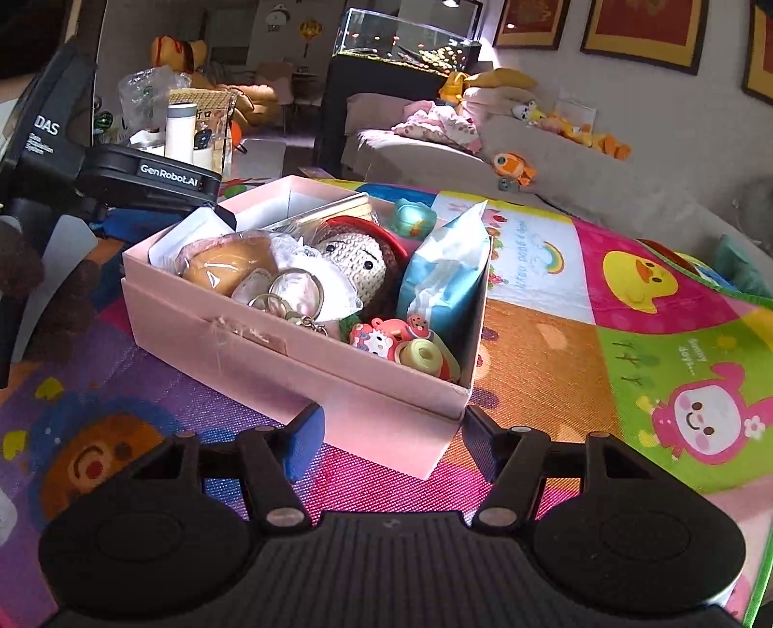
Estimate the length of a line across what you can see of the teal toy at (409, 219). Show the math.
Physical size ≈ 3.4 cm
Endpoints: (392, 215), (435, 225)
Size in pixels = √((435 - 392)² + (225 - 215)²) = 44 px
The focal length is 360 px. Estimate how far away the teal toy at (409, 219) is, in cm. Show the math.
Depth = focal length · physical size / size in pixels = 360 · 3.4 / 44 = 27.8 cm
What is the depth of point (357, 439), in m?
0.166
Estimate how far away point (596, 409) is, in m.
0.239
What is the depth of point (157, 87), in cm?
65.2
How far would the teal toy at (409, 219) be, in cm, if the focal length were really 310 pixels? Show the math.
Depth = focal length · physical size / size in pixels = 310 · 3.4 / 44 = 24.0 cm
